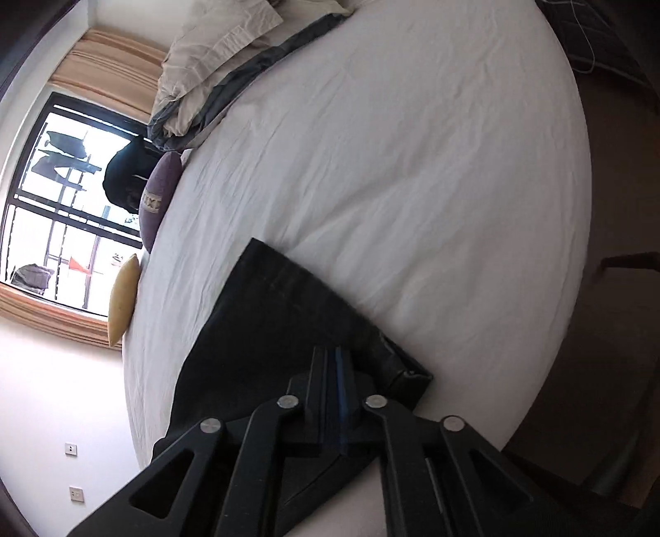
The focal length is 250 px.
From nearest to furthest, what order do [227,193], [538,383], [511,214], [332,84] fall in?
1. [538,383]
2. [511,214]
3. [332,84]
4. [227,193]

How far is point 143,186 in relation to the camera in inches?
65.99

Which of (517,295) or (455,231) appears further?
(455,231)

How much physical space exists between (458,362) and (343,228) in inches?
4.27

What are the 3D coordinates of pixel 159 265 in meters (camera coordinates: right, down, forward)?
(-0.489, -0.055, 0.608)

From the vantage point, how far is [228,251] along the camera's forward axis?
0.275m

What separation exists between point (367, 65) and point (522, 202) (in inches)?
9.90

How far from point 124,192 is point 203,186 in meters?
1.925

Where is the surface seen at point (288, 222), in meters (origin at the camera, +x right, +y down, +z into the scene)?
(-0.035, -0.052, 0.208)

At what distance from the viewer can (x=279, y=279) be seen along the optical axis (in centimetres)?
17.8

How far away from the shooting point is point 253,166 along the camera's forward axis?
0.310m

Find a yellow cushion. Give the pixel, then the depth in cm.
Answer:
(122, 298), 86.6 cm

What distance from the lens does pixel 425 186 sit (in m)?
0.132

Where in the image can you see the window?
[62,198]

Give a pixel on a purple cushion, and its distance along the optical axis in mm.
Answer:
(159, 198), 813 mm

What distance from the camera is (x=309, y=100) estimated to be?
0.890 feet

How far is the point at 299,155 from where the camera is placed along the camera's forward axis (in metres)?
0.234

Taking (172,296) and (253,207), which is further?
(172,296)

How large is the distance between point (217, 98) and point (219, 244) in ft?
2.343

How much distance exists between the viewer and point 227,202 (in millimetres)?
331
